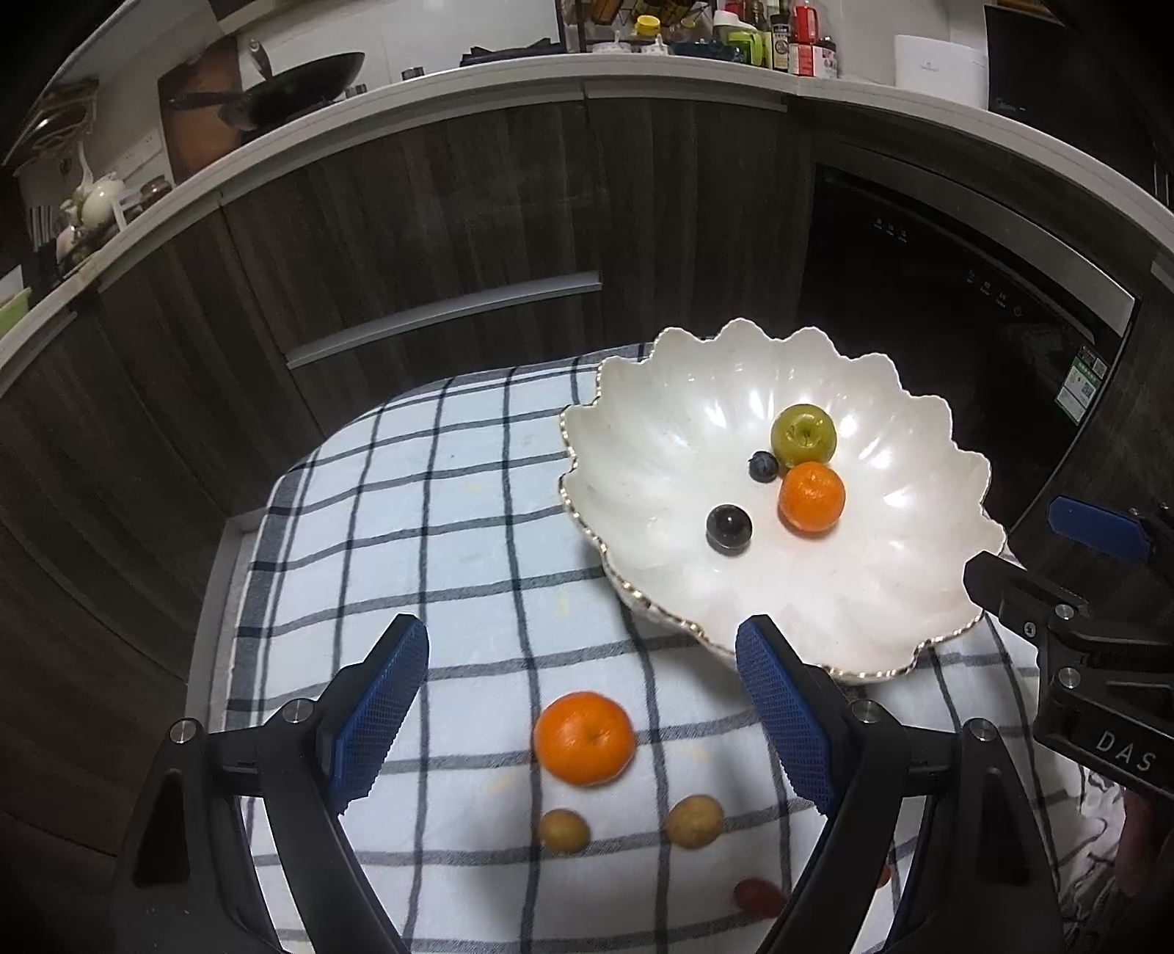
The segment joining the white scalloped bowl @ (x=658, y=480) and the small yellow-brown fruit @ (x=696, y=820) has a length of 22 centimetres.
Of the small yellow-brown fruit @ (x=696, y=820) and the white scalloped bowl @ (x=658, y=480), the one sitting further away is the white scalloped bowl.
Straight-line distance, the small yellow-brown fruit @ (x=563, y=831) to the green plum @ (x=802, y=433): 27 centimetres.
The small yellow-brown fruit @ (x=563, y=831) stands 2 centimetres high.
